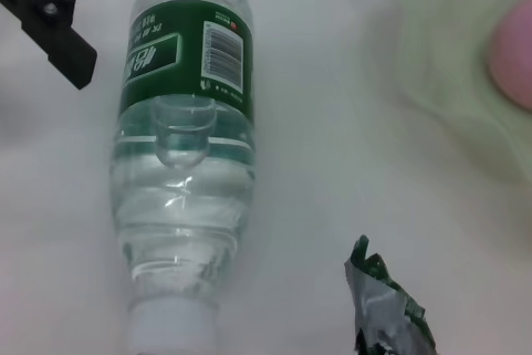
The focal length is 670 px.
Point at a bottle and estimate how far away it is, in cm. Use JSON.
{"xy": [184, 206], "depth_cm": 25.0}
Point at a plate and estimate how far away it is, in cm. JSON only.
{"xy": [466, 51], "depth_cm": 36.2}
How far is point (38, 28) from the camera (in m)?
0.25
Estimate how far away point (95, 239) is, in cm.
29.2
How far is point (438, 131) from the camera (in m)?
0.34
